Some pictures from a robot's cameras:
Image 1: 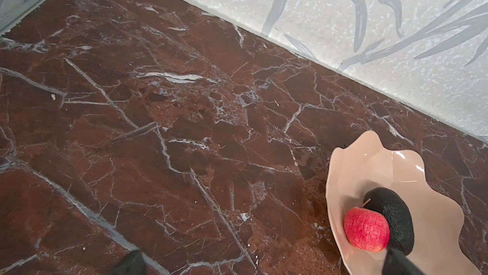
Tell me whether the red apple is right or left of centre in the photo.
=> right
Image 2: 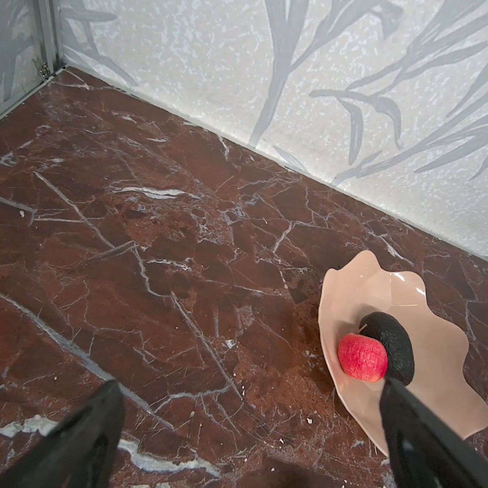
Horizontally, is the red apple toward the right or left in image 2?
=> right
